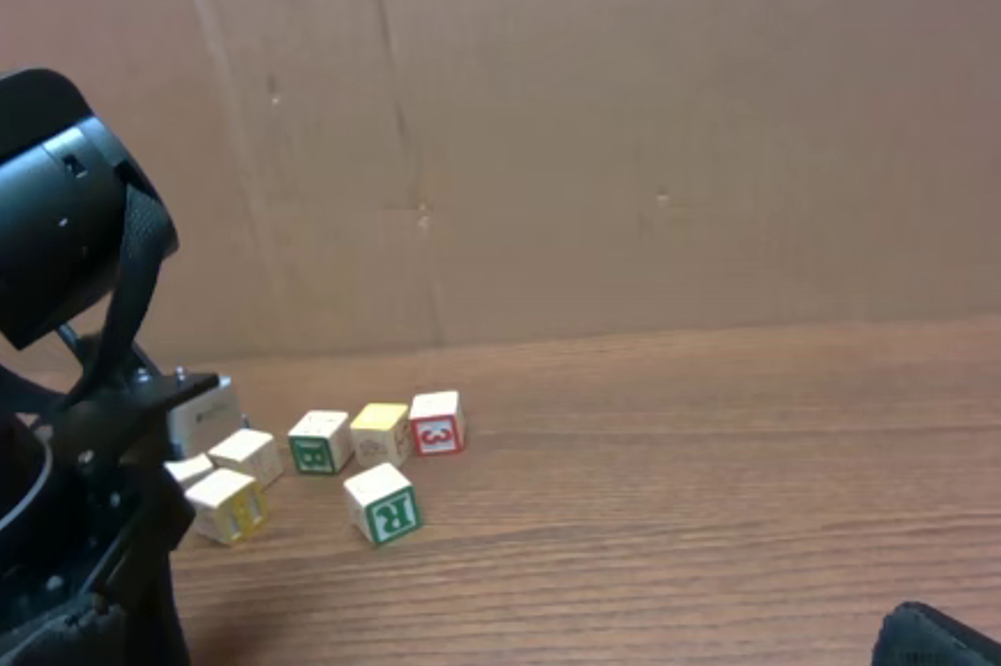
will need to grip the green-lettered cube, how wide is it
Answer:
0.033 metres
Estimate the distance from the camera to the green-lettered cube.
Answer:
0.406 metres
